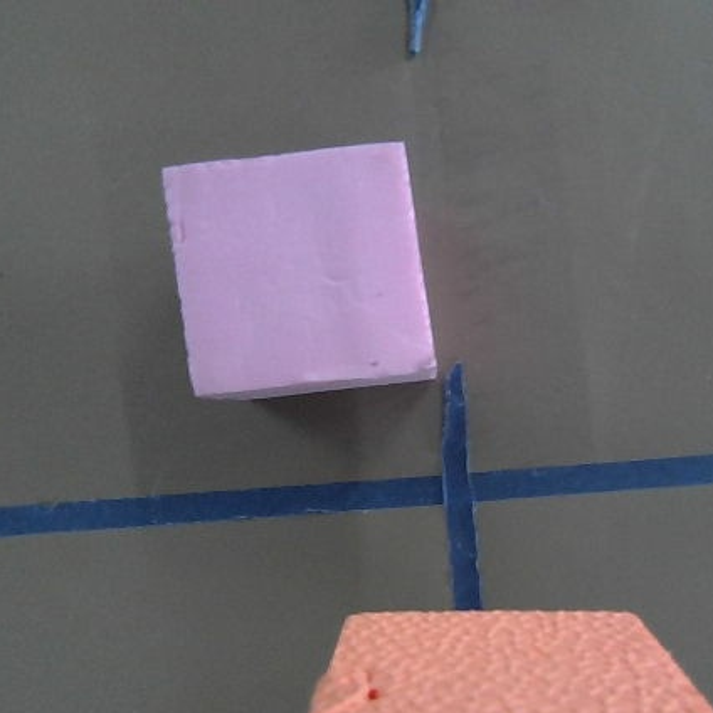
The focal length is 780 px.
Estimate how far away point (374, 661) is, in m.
0.116
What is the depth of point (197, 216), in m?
0.198
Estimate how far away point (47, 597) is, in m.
0.253
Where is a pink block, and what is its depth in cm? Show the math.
Location: (295, 244)
Endpoints: (178, 288), (418, 258)
Span in pixels = sqrt((418 - 178)^2 + (288 - 258)^2) = 242 px
True span ≈ 6.1 cm
Distance from the camera = focal length * true span / span in pixels = 780 * 6.1 / 242 = 19.7 cm
